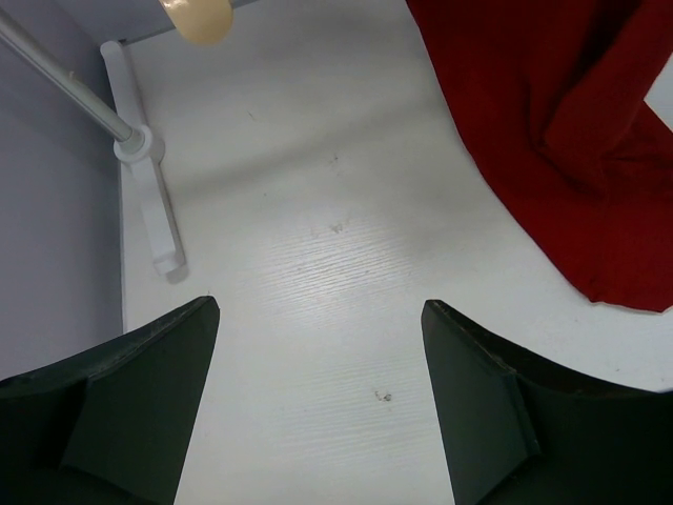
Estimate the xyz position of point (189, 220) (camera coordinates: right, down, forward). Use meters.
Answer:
(-0.176, -0.048, 0.509)

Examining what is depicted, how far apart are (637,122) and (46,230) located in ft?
2.081

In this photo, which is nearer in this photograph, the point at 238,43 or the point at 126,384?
the point at 126,384

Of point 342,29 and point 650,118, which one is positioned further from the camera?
point 342,29

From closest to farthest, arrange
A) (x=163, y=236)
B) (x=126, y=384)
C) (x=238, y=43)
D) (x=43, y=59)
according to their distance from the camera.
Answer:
(x=126, y=384) < (x=43, y=59) < (x=163, y=236) < (x=238, y=43)

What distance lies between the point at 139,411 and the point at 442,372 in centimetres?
8.1

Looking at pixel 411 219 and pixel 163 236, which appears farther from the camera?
pixel 163 236

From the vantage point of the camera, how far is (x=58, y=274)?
1.464 feet

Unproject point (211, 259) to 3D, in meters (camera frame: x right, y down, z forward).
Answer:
(-0.143, 0.000, 0.488)

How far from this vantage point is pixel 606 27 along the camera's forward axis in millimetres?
326

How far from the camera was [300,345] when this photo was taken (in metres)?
0.439

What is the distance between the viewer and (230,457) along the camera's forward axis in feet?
1.390

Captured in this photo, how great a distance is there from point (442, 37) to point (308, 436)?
454mm

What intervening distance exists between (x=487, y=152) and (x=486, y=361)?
0.399 m

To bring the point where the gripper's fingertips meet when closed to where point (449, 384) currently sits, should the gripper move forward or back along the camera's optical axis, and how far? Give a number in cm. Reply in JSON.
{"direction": "back", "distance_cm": 3.6}

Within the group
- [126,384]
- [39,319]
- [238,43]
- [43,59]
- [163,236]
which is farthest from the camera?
[238,43]

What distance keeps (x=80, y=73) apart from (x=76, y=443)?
656 millimetres

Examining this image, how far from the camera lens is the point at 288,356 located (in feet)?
1.440

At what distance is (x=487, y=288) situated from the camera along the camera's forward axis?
41.4 cm

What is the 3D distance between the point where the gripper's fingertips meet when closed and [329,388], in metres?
0.295

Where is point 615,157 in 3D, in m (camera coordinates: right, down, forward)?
(0.284, -0.102, 0.407)

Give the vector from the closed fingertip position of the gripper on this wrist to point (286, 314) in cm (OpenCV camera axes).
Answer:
(-4.4, 4.3, 30.2)

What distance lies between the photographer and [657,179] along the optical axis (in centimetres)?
39.6

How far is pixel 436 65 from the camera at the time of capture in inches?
18.47

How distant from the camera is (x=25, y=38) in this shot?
359mm

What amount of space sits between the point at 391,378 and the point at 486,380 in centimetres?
34.0

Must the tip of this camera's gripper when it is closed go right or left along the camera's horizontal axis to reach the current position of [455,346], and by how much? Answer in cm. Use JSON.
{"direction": "right", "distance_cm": 3.8}
